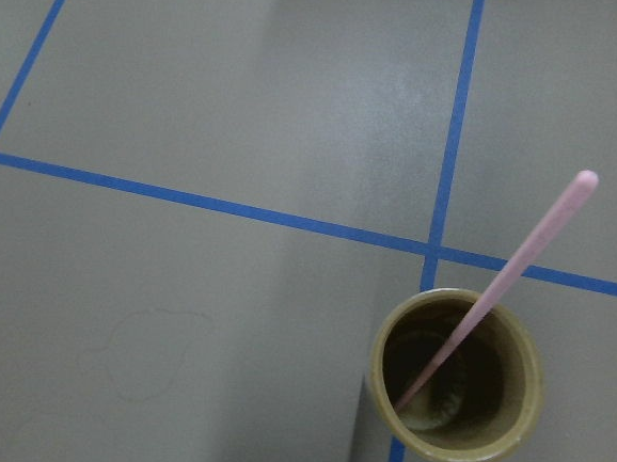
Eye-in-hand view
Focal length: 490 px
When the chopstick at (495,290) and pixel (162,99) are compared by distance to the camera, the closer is the chopstick at (495,290).
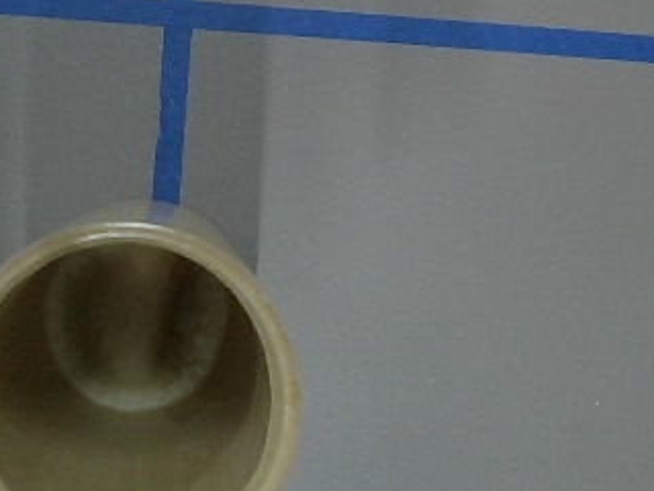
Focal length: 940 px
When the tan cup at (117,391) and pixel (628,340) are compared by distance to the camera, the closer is the tan cup at (117,391).
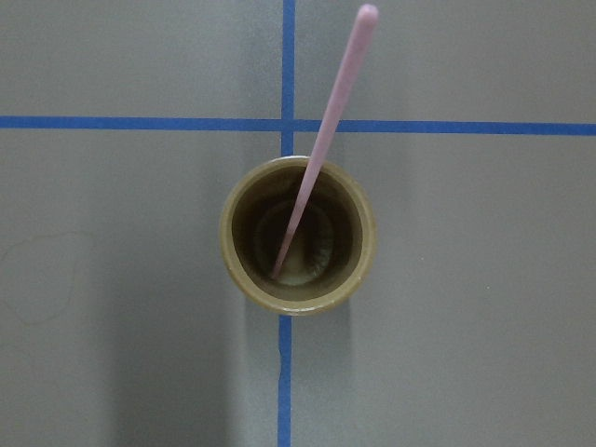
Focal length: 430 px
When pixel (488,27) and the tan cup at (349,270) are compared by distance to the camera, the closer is the tan cup at (349,270).
